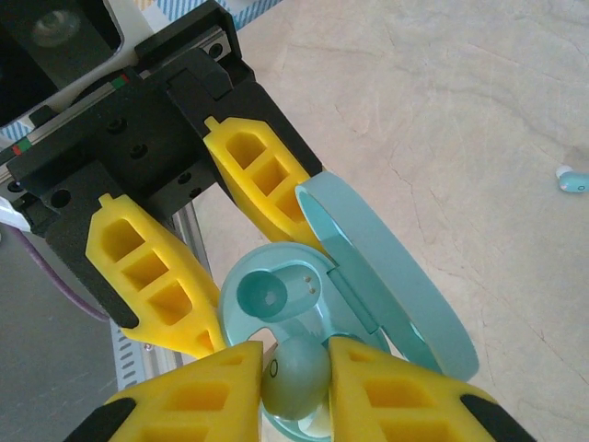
Input: Does the end effector have to travel left to line up with the earbud @ (x=571, y=181)? Reply YES or NO.
Output: NO
Input: Quick one: depth of the earbud @ (x=571, y=181)?
Output: around 29.1 cm
